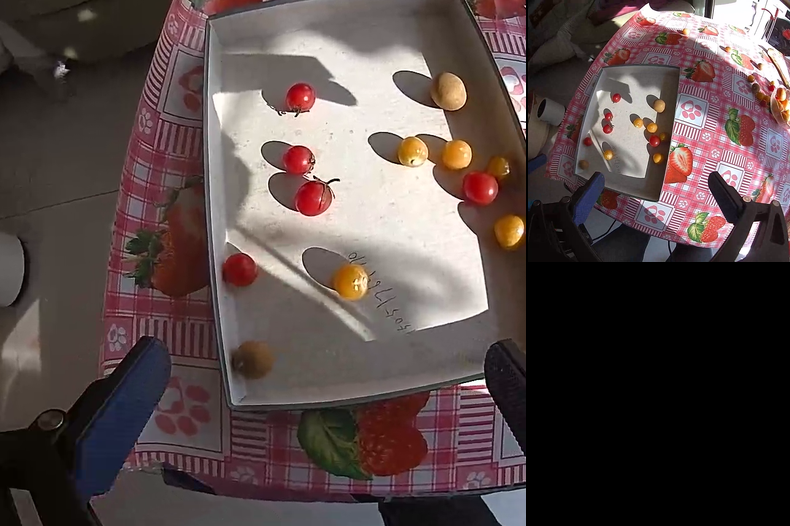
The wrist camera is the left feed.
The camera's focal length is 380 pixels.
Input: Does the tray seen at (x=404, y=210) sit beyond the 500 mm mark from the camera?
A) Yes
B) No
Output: B)
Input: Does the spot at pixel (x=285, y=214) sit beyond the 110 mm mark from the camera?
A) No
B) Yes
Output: B)
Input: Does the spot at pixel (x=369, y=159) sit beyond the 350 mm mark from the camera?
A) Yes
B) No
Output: B)
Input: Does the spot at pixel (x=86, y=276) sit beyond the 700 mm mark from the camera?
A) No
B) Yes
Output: B)
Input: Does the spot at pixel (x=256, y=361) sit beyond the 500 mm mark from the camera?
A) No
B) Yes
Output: A)
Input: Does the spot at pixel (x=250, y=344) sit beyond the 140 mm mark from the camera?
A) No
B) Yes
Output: B)
